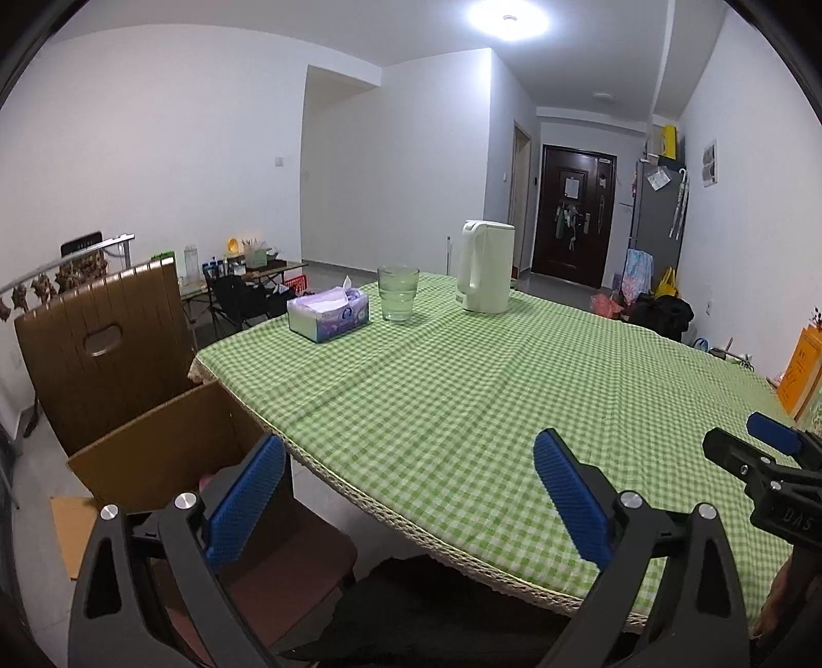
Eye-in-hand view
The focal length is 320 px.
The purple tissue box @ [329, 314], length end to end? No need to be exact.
The longest visible dimension of the purple tissue box @ [329, 314] is 0.17m.

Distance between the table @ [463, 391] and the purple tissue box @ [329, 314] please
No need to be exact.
Measured point to point, the table and the purple tissue box @ [329, 314] are 0.27m apart.

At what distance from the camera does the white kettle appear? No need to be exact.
The estimated depth of the white kettle from the camera is 0.70m.

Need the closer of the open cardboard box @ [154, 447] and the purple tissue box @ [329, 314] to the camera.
Comparing the open cardboard box @ [154, 447] with the purple tissue box @ [329, 314], the nearer to the camera is the open cardboard box.

